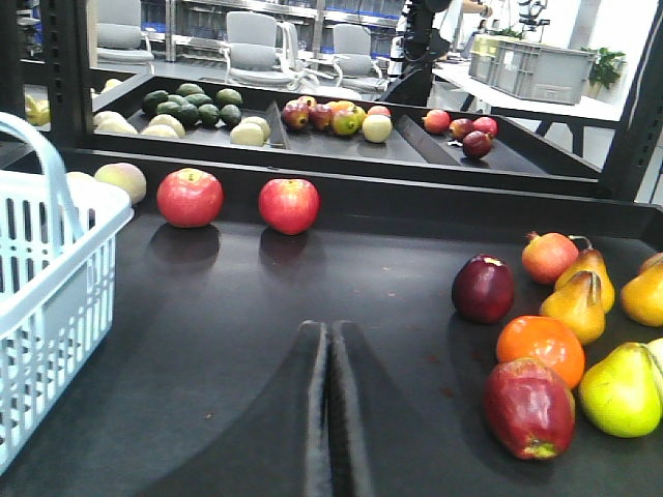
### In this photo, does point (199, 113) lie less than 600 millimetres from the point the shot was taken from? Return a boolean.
false

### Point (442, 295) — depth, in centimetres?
72.0

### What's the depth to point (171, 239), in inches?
30.5

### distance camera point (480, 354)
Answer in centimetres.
60.2

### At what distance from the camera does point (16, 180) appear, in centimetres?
52.2

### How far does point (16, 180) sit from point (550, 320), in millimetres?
577

